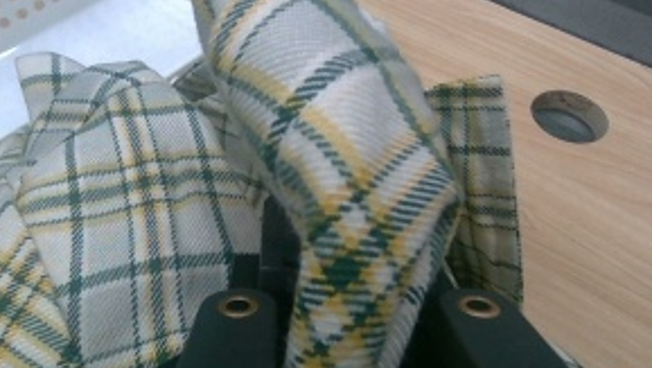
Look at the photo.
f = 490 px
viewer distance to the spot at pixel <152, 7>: 40 centimeters
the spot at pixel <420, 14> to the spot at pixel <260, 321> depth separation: 34 centimeters
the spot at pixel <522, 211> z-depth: 30 centimeters
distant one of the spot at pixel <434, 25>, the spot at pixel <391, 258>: The spot at pixel <434, 25>
